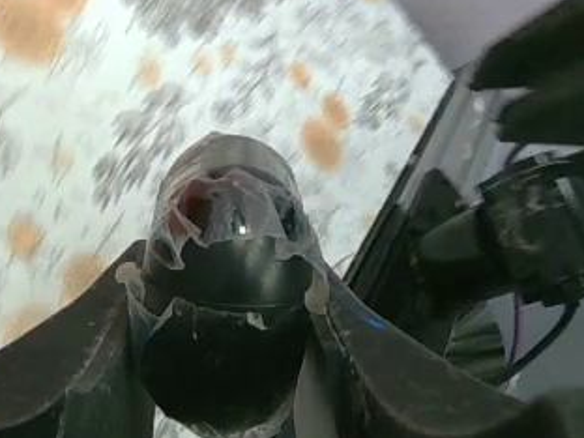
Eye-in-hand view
### Can you tell me whether the surface at column 116, row 354 or the surface at column 135, row 152 is closer to the camera?
The surface at column 116, row 354

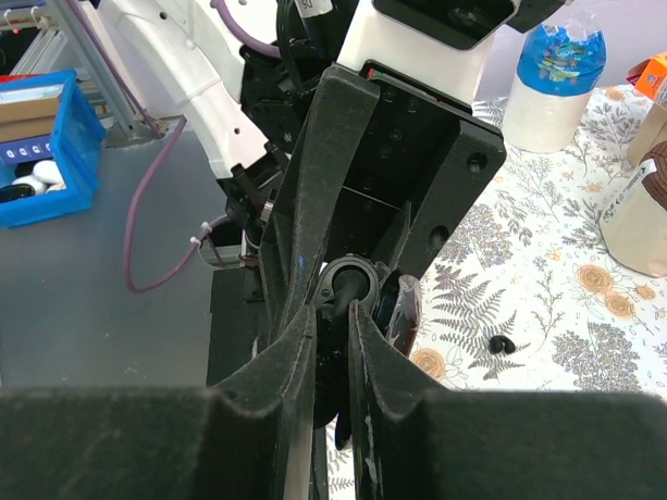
### Can you tell me whether the surface at column 234, row 379 or the surface at column 575, row 114 is closer to the camera?
The surface at column 234, row 379

